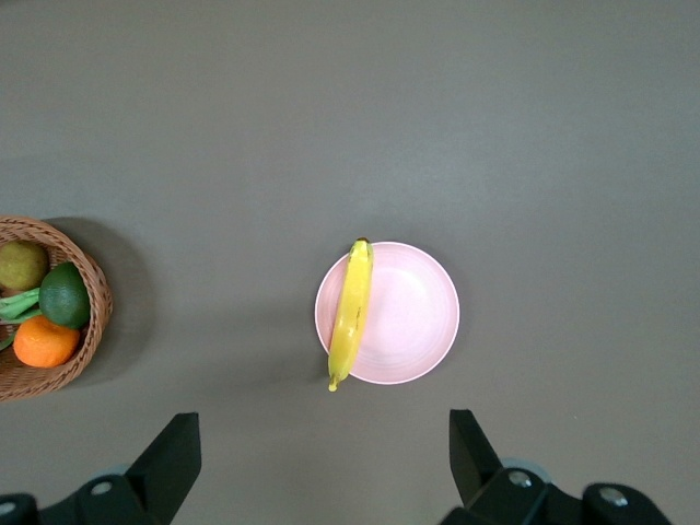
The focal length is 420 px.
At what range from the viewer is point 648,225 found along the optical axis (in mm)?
572

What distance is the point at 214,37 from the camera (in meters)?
0.583

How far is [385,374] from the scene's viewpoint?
59.4cm

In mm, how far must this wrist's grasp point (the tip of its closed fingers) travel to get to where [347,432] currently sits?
492

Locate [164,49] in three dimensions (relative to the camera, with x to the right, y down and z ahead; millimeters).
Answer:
(-264, -301, 588)

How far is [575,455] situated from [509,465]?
0.096 metres

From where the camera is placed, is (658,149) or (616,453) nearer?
(658,149)

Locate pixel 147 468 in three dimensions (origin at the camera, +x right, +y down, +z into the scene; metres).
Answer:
(-0.056, 0.056, 0.114)

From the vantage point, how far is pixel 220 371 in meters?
0.622

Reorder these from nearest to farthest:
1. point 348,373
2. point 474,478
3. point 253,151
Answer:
1. point 474,478
2. point 348,373
3. point 253,151

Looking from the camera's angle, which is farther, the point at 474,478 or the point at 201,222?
the point at 201,222

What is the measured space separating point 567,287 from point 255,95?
1.668 feet

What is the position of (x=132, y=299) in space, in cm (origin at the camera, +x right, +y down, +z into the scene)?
(-32.4, 5.1, 62.0)

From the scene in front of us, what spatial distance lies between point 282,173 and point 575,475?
1.980 feet

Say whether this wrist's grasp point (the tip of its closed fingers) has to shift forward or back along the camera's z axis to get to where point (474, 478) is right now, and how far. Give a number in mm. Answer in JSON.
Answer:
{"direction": "back", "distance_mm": 47}

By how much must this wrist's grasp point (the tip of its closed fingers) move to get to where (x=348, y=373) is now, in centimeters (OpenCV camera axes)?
(0.5, 8.3, 38.9)

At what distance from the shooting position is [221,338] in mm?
618

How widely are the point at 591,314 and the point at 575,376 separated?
91 mm

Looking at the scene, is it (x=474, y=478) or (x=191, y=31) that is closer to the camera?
(x=474, y=478)

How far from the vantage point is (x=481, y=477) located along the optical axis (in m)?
0.112

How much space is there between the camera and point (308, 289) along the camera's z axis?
605 millimetres

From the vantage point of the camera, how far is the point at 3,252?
1.846 feet

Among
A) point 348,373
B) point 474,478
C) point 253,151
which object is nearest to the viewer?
point 474,478

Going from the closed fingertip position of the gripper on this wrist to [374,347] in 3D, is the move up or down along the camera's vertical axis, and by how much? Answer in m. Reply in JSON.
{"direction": "down", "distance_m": 0.058}

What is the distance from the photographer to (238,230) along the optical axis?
0.603 m

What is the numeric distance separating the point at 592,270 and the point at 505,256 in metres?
0.121

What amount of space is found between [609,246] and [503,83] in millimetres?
266
